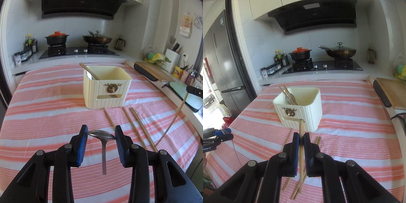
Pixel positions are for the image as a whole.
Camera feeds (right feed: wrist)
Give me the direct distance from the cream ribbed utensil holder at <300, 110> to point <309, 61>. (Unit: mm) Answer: around 848 mm
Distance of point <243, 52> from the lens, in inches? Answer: around 28.6 in
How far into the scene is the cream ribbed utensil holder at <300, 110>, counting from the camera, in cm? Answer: around 31.6 cm
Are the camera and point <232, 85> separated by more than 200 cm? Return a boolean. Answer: false
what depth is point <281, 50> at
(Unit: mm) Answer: around 1269 mm
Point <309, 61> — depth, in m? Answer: around 1.028 m
